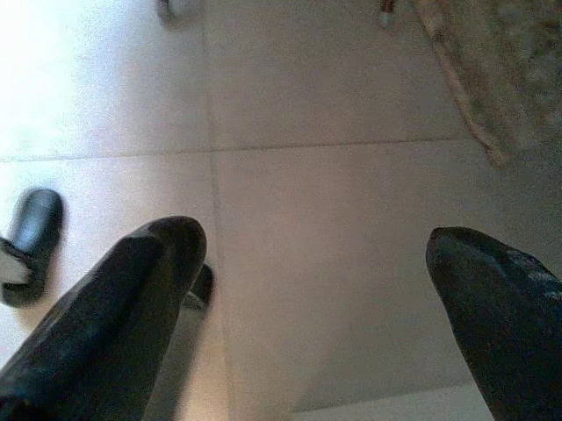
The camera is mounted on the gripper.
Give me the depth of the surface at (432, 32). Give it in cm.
75.5 centimetres
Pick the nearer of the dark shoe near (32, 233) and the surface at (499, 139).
the dark shoe near (32, 233)
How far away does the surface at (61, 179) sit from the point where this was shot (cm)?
58.9 centimetres
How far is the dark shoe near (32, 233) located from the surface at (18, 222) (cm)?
2.8 centimetres
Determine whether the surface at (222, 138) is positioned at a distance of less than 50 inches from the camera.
yes
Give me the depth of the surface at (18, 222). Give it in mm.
570 millimetres
